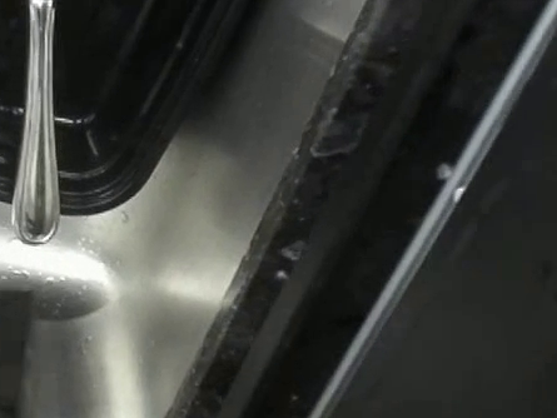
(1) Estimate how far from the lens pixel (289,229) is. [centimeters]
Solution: Approximately 33 centimeters.
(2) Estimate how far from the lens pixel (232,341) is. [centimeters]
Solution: Approximately 35 centimeters.
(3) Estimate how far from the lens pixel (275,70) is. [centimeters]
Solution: Approximately 37 centimeters.
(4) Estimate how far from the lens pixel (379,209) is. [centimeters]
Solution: Approximately 28 centimeters.
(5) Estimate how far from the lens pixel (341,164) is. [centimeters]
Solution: Approximately 32 centimeters.
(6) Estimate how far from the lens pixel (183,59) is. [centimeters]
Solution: Approximately 41 centimeters.
